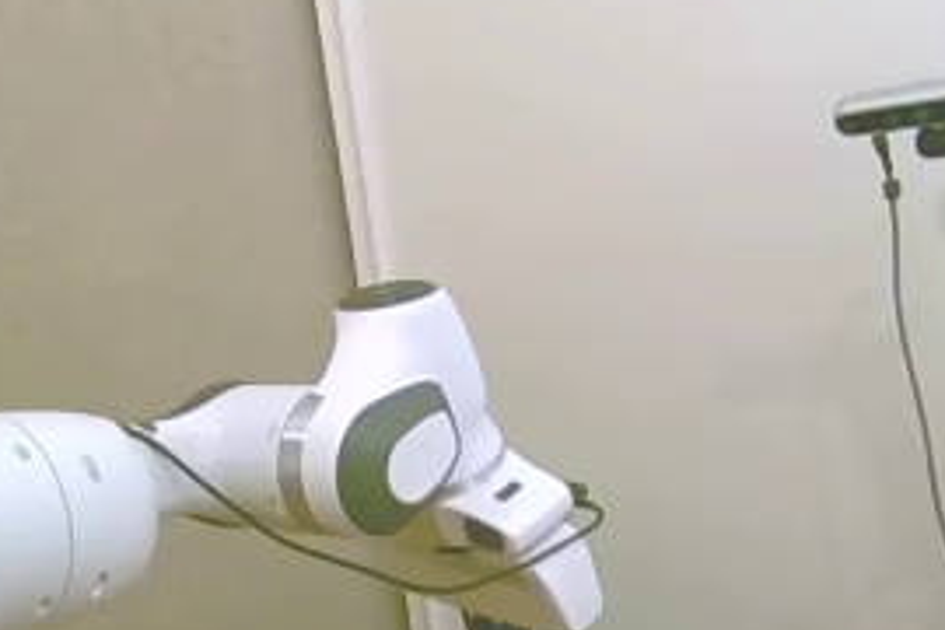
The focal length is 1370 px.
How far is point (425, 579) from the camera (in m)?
1.03
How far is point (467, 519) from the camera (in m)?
0.91
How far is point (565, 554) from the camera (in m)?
0.92
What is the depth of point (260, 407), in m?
0.86
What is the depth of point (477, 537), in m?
0.92
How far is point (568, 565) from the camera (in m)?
0.92
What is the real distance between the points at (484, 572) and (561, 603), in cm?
7.4
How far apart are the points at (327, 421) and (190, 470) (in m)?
0.10
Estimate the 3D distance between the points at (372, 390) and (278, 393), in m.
0.07
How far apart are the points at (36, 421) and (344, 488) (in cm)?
22.1
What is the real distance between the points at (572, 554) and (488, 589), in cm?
8.1
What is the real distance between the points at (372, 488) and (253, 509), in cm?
9.5
